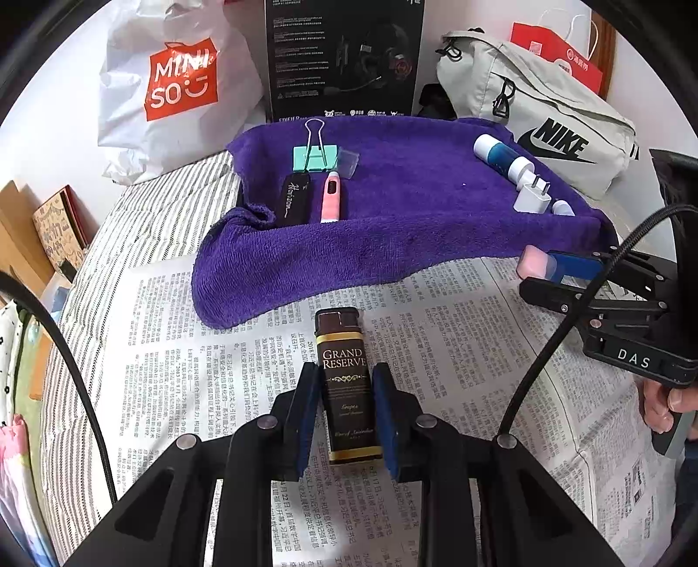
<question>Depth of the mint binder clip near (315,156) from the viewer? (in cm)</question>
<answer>Maybe 22 cm.</answer>
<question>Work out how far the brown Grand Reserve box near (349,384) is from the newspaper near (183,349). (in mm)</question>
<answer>Approximately 95 mm.</answer>
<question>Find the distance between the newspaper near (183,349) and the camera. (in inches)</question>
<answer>Roughly 5 in from the viewpoint.</answer>
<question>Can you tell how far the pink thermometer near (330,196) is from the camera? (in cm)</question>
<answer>Roughly 18 cm from the viewpoint.</answer>
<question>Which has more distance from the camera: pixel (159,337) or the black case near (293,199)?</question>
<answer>The black case near (293,199) is further.</answer>
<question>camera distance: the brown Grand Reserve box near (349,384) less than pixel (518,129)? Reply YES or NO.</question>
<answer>YES</answer>
